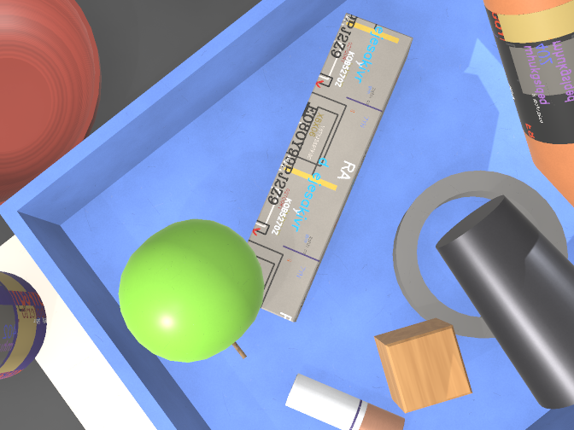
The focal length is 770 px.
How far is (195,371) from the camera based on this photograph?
49.0 cm

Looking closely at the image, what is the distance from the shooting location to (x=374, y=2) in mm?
515

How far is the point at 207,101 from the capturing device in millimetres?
497

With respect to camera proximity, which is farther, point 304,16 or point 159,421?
point 304,16

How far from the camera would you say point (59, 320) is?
502 millimetres

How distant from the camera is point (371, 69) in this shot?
1.546 ft

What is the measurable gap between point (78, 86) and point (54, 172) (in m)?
0.09

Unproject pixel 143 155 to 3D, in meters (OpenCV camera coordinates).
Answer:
(-0.094, -0.039, 0.502)

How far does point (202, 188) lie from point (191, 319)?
0.457ft

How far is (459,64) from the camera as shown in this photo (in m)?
0.51

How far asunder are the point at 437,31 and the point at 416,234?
139mm

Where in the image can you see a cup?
(539, 305)

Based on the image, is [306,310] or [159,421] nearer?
[159,421]

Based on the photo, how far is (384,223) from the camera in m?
0.50

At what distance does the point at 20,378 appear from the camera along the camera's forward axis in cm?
49.9

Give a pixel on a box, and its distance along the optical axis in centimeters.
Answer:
(325, 159), 46.5 centimeters

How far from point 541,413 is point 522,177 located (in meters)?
0.15

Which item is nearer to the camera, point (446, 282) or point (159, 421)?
point (159, 421)

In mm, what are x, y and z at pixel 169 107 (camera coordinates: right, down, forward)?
(-70, -64, 462)
